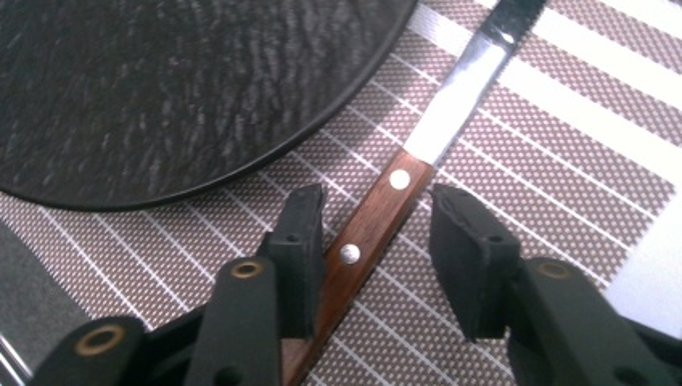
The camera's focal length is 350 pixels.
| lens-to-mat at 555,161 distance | 0.113 m |
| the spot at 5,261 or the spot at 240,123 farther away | The spot at 5,261 |
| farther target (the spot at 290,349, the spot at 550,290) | The spot at 290,349 |
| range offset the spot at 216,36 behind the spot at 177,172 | 0.021 m |
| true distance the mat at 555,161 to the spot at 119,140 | 0.145 m |
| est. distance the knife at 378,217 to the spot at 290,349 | 0.042 m |
